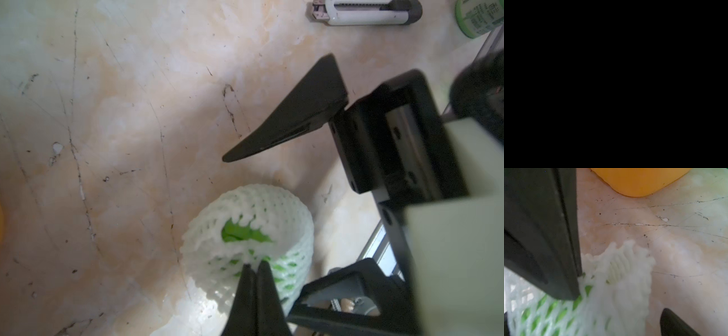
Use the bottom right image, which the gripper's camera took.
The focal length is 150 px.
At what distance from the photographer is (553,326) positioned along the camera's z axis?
7.2cm

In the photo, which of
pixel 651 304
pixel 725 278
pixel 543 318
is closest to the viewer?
pixel 543 318

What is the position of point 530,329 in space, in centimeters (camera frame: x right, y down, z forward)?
(-4.3, 3.7, 7.2)

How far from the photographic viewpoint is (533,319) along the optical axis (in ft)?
0.237

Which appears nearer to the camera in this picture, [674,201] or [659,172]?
[659,172]

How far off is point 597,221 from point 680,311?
0.381ft

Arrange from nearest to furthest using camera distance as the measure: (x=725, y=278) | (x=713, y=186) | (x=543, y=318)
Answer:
(x=543, y=318) < (x=725, y=278) < (x=713, y=186)

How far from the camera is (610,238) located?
0.171 meters

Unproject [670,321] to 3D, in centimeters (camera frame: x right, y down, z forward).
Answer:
(3.1, 3.8, 10.2)

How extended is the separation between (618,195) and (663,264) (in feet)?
0.330

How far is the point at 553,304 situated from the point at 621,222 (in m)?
0.130

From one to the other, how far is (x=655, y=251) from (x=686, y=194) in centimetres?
10.0

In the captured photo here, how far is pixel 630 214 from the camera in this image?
7.52 inches

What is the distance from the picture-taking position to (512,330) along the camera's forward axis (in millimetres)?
73

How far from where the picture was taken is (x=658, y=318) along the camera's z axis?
142mm

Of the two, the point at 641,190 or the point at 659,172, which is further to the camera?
the point at 641,190

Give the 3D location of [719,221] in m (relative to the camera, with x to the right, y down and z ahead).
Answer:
(0.118, -0.035, 0.203)

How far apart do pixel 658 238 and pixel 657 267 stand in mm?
34

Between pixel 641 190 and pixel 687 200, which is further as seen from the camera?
pixel 687 200

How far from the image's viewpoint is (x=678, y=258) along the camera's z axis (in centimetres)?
17.2

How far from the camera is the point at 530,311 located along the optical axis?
0.073 m

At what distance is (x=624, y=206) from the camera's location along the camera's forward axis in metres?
0.196

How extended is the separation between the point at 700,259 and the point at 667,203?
0.246 ft
